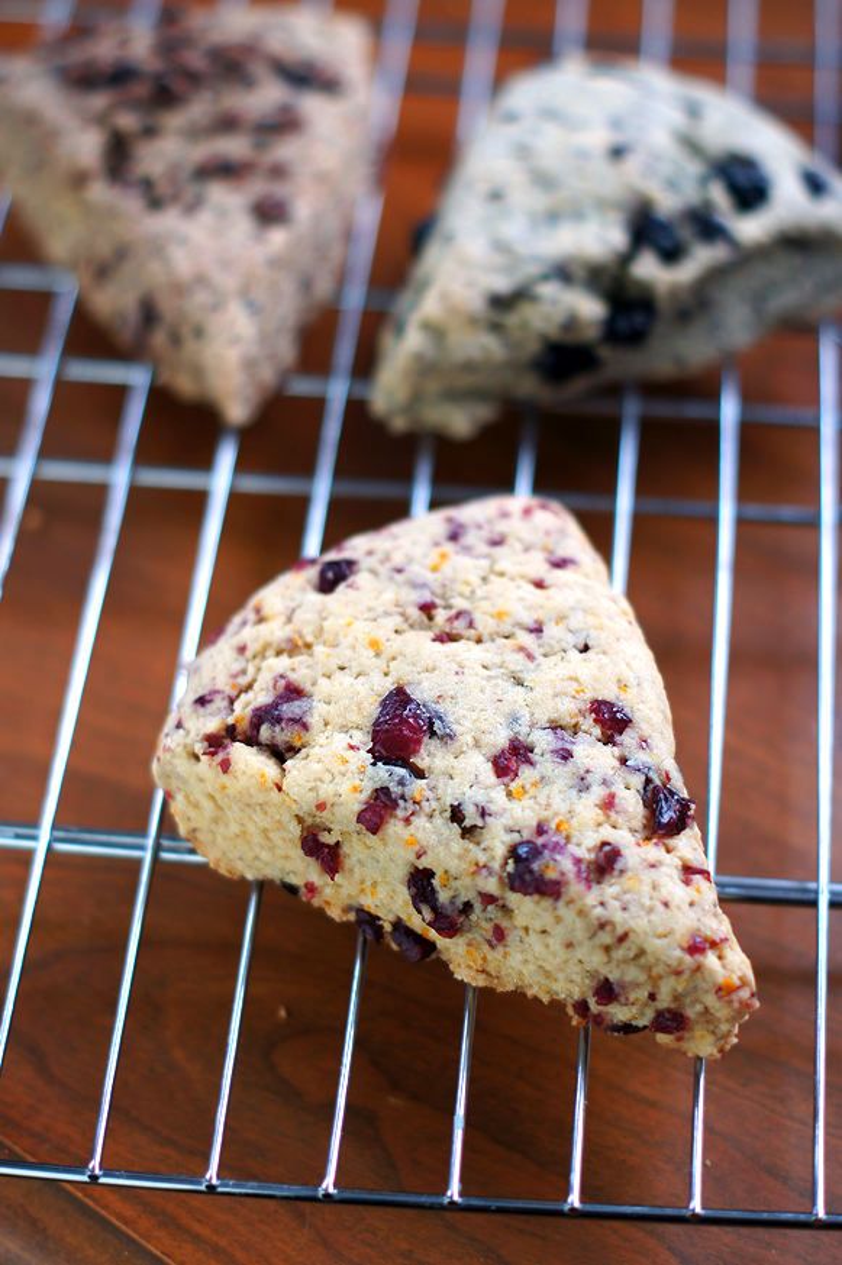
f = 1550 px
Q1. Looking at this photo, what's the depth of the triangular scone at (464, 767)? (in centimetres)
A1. The triangular scone at (464, 767) sits about 22.5 cm away.

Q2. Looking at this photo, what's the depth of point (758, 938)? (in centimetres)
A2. Point (758, 938) sits about 25.3 cm away.

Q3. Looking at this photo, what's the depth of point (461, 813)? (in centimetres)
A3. Point (461, 813) sits about 22.2 cm away.

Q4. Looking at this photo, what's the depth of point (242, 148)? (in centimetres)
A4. Point (242, 148) sits about 29.8 cm away.

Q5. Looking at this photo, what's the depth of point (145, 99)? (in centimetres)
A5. Point (145, 99) sits about 30.2 cm away.

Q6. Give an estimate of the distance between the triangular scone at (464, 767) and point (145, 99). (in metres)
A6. I get 0.157 m.

